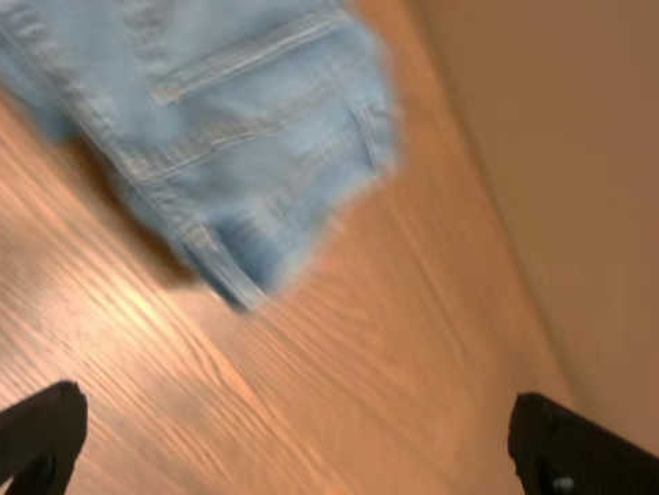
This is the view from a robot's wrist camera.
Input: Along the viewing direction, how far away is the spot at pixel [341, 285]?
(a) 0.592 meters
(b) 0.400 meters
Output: (b) 0.400 meters
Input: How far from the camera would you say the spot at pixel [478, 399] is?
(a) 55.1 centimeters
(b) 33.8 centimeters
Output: (a) 55.1 centimeters
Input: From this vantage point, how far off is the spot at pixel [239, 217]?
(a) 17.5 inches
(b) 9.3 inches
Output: (b) 9.3 inches
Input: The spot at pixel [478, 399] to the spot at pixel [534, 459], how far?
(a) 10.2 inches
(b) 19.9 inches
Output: (b) 19.9 inches
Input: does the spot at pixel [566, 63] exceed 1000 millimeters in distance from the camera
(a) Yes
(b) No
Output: (b) No
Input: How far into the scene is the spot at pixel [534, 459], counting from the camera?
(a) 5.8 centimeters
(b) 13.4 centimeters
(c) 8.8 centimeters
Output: (c) 8.8 centimeters
